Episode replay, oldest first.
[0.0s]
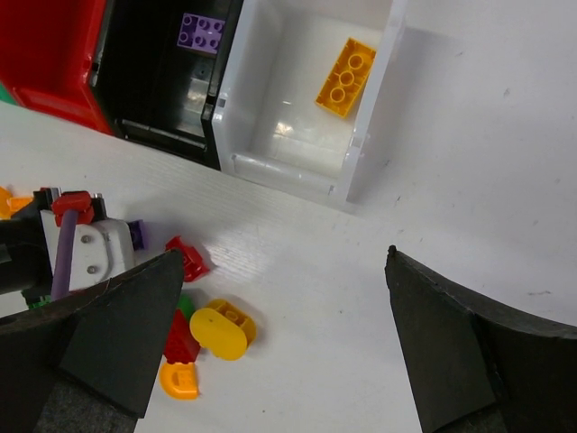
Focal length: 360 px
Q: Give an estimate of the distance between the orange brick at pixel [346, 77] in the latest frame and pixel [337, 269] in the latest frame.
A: 18 centimetres
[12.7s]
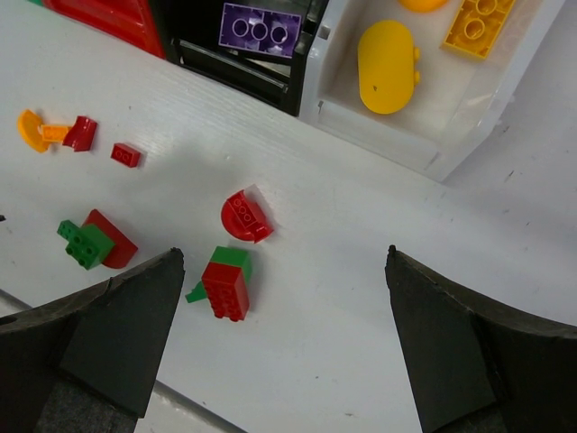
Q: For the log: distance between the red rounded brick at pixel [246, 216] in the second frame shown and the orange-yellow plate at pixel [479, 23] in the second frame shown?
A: 23 centimetres
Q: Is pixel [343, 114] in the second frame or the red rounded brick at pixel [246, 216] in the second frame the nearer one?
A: pixel [343, 114] in the second frame
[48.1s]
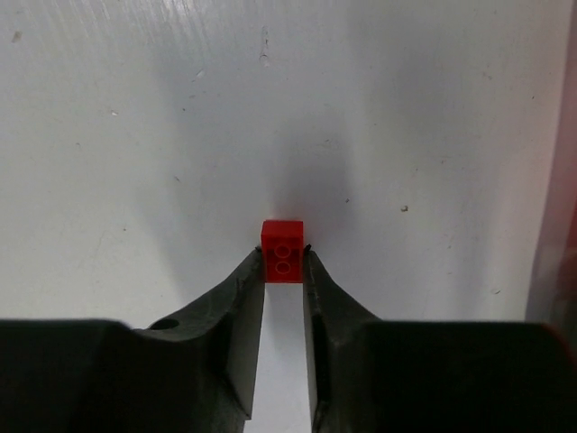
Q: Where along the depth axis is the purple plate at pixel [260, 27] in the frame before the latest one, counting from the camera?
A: 28 centimetres
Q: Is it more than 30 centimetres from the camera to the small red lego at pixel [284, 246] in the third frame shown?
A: no
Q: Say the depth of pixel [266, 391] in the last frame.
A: 20 centimetres
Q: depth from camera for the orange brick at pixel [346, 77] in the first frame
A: 32 centimetres
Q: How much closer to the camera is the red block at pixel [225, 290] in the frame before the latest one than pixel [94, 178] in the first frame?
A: 9 centimetres
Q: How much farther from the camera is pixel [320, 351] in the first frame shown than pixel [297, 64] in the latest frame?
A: 25 centimetres
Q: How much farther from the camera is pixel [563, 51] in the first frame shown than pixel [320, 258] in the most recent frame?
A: 15 centimetres
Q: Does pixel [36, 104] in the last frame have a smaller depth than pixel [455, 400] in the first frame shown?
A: no
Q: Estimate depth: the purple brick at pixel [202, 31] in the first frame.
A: 34 centimetres
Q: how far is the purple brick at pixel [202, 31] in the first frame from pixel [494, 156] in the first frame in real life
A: 30 centimetres
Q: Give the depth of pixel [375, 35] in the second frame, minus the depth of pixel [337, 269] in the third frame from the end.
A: -10 centimetres
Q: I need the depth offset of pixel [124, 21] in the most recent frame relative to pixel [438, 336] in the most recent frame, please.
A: 7 centimetres
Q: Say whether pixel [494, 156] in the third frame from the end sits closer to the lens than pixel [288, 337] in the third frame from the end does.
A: yes
